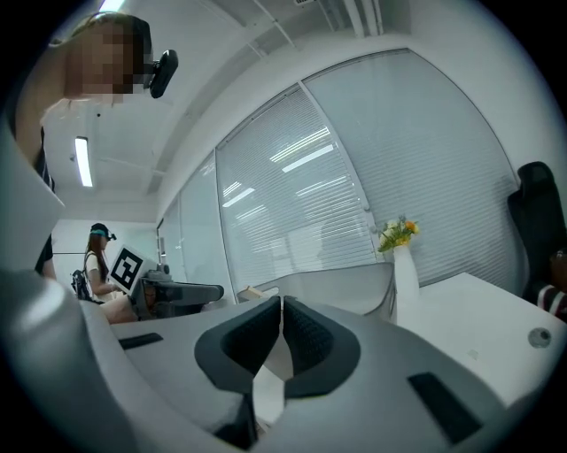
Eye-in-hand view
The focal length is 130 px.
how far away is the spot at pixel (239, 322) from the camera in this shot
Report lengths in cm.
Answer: Approx. 6cm
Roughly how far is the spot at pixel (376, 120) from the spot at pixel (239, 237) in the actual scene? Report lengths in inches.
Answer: Approx. 49in
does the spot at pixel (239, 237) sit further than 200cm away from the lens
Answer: No
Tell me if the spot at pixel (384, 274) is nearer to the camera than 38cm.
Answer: Yes
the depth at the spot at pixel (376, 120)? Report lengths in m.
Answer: Approx. 0.55m
